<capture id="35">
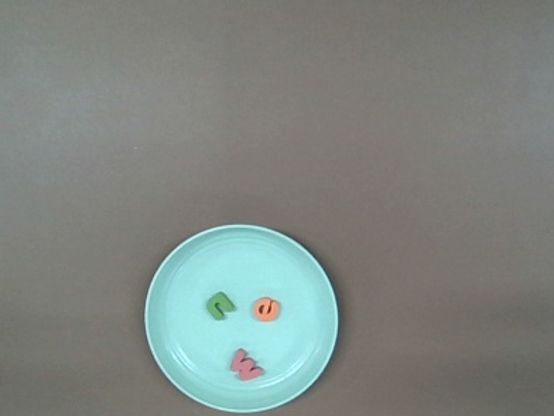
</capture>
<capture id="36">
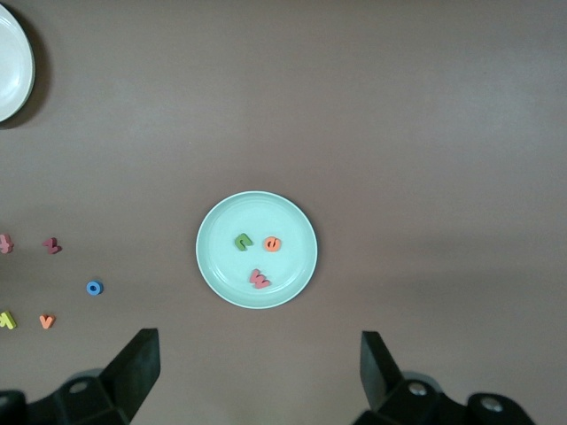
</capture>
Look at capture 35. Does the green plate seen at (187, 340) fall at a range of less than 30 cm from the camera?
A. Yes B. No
B
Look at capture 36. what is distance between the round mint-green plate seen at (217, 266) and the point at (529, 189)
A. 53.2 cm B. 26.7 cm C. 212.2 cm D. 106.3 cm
A
